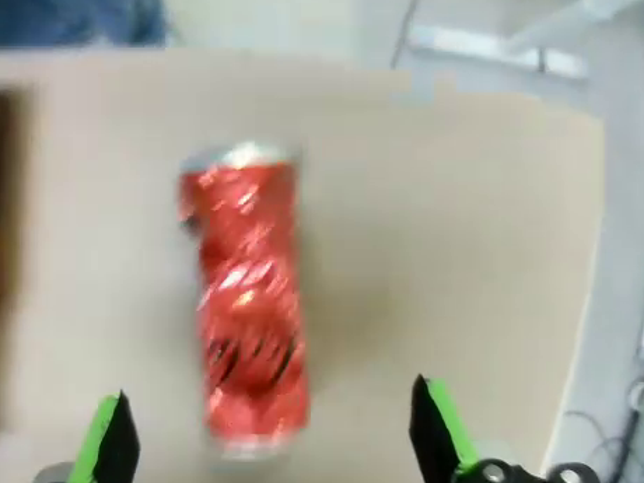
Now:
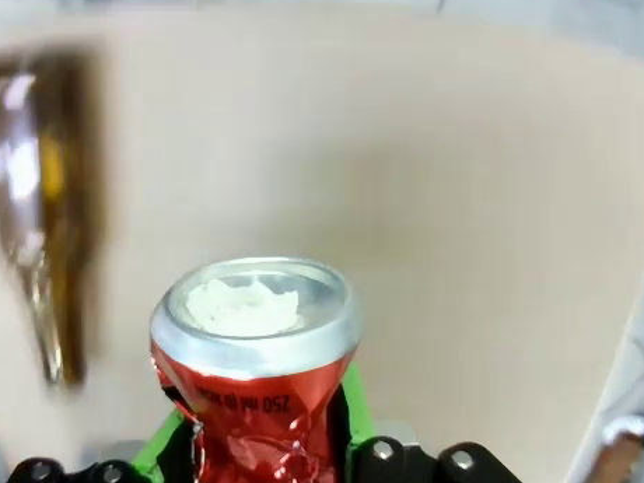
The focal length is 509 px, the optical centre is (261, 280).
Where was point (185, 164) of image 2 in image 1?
[100, 222]
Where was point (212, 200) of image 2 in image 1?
[126, 261]
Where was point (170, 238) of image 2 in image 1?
[82, 301]
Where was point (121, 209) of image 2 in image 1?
[33, 267]
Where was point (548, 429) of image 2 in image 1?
out of view
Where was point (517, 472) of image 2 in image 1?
out of view
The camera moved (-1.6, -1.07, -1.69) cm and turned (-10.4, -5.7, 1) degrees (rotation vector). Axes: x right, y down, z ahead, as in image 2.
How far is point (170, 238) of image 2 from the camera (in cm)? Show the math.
In image 1: (82, 301)
Lens distortion: too large to triangulate
Estimated depth ≈ 26.0 cm
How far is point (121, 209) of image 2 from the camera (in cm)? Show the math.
In image 1: (33, 267)
Lens distortion: too large to triangulate
Estimated depth ≈ 25.6 cm
